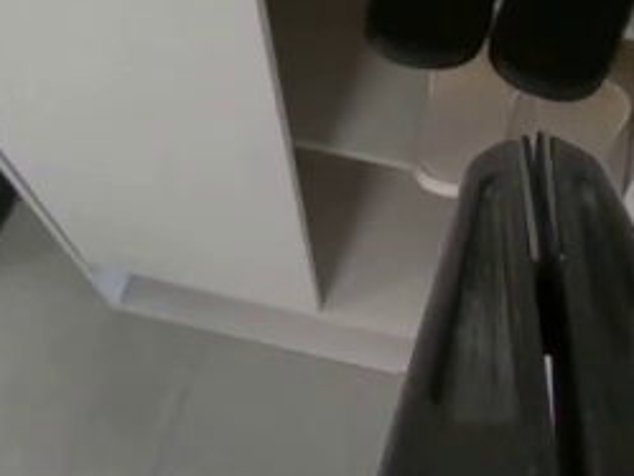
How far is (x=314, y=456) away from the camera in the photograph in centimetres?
104.7

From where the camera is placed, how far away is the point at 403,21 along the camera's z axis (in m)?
0.521

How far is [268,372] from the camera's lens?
109.2 cm

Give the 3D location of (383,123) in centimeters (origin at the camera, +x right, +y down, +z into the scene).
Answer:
(6.3, -10.8, 78.3)

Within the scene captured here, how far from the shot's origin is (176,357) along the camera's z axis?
1.117m

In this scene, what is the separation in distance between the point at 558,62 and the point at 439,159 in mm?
245

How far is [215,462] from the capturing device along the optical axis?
1062 mm

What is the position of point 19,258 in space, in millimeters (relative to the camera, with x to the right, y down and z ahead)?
(-387, 25, 1204)

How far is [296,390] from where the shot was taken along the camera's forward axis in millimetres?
1079

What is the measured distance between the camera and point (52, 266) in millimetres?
1184

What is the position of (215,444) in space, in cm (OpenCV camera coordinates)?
(-11.8, 25.1, 107.0)

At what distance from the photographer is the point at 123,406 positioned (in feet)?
3.619

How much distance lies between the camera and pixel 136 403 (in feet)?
3.617
